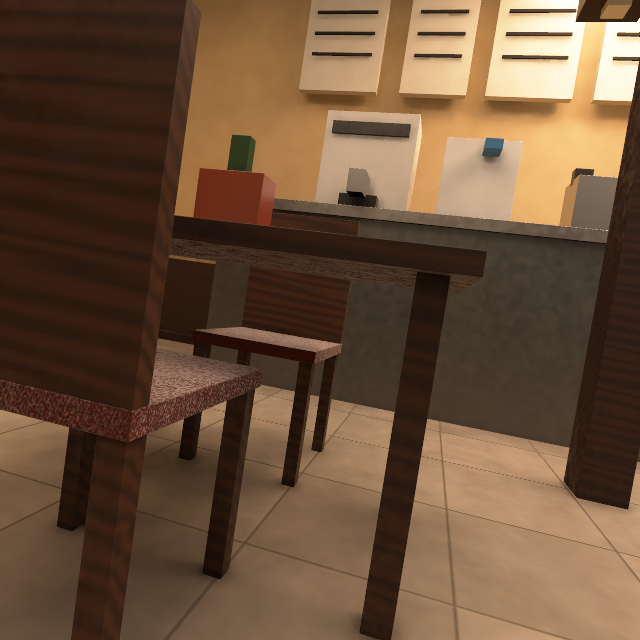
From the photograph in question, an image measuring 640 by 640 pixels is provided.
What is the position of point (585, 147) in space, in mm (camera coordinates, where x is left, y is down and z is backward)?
(-2140, -1390, -3588)

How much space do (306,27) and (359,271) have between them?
406.2 centimetres

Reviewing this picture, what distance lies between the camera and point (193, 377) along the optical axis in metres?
0.780

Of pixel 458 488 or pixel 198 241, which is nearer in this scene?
pixel 198 241

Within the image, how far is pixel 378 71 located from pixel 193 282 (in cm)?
254.8

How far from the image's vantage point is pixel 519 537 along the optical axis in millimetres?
1338

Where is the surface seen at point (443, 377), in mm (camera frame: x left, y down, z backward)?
(-739, 344, -2665)

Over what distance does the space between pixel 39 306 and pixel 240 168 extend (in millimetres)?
830

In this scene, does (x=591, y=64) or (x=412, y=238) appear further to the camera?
(x=591, y=64)

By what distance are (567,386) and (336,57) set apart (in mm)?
3280

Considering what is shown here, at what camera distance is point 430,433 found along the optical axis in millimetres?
2365

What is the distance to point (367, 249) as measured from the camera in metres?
0.787

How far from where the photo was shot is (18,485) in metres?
1.202

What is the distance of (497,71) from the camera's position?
360.1 cm

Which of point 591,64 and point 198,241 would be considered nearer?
point 198,241

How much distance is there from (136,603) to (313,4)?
458.4 cm

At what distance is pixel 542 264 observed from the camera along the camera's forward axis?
2.528 m

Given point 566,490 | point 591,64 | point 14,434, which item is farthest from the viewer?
point 591,64

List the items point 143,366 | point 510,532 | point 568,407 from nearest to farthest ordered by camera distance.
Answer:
1. point 143,366
2. point 510,532
3. point 568,407

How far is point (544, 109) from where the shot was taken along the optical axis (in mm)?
3658

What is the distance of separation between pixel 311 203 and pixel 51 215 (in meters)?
2.348

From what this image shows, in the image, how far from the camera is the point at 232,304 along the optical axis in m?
2.988

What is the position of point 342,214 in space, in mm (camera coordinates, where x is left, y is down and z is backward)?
(-140, -657, -2772)
